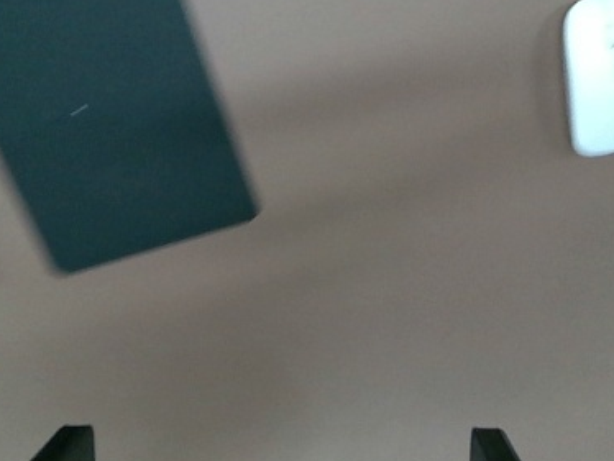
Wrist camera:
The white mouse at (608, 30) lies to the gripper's right.
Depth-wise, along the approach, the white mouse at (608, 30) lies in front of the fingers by twenty-eight centimetres.
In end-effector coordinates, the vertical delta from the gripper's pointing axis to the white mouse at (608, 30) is sixteen centimetres up.
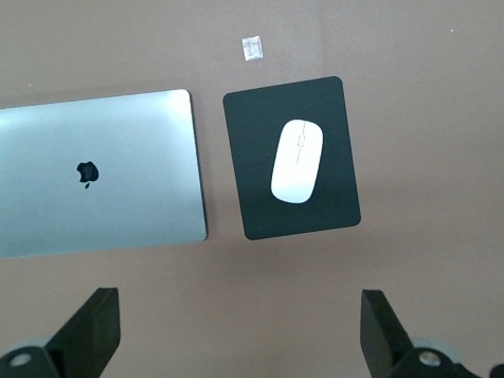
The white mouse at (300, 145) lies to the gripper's right.
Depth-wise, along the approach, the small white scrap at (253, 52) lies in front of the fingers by forty-one centimetres.
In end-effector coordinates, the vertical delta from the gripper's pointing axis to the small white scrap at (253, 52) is fifteen centimetres up.
